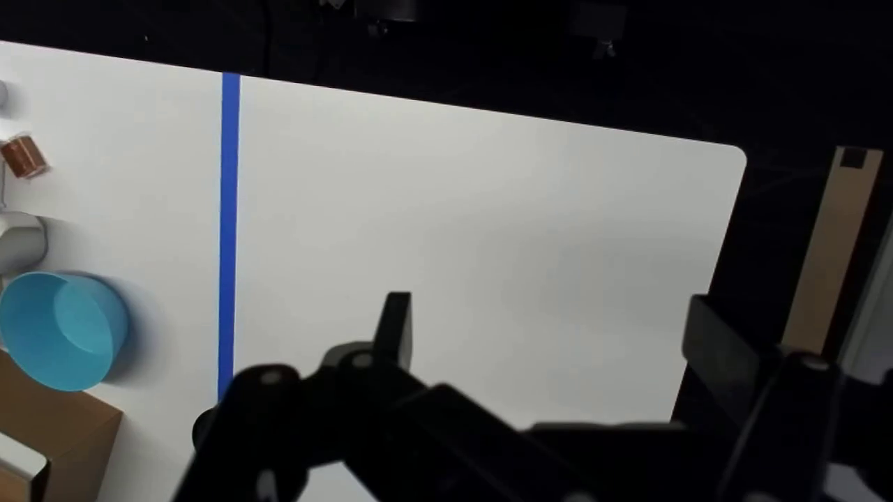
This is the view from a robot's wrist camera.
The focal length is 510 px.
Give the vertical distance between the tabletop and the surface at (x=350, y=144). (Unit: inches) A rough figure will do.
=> around 0in
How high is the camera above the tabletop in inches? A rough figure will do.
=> around 24in
